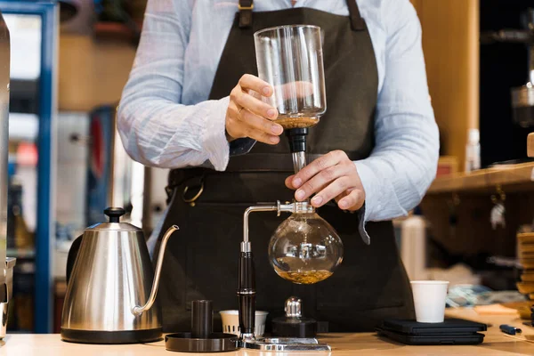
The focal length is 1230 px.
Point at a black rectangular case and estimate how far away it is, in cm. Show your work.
Location: (433, 338)
Edge pixels: (378, 334), (483, 340)
Size in pixels = sqrt((483 - 378)^2 + (340 - 334)^2) = 105 px
Actual size: about 14.2 cm
Distance = focal length * actual size / size in pixels = 1230 * 14.2 / 105 = 166.3 cm
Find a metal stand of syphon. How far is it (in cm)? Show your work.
Location: (250, 292)
Edge pixels: (259, 206), (268, 349)
Size in pixels = sqrt((268 - 259)^2 + (349 - 206)^2) = 143 px
Actual size: about 18.9 cm
Distance = focal length * actual size / size in pixels = 1230 * 18.9 / 143 = 162.6 cm
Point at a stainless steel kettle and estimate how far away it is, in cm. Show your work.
Location: (113, 286)
Edge pixels: (104, 343), (124, 211)
Size in pixels = sqrt((124 - 104)^2 + (343 - 211)^2) = 134 px
Actual size: about 18.1 cm
Distance = focal length * actual size / size in pixels = 1230 * 18.1 / 134 = 166.1 cm
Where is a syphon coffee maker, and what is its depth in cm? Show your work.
Location: (304, 225)
Edge pixels: (283, 348), (299, 25)
Size in pixels = sqrt((299 - 283)^2 + (348 - 25)^2) = 323 px
Actual size: about 41.7 cm
Distance = focal length * actual size / size in pixels = 1230 * 41.7 / 323 = 158.8 cm
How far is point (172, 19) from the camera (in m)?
1.929
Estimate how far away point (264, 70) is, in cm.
156.3
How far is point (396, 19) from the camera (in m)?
1.979
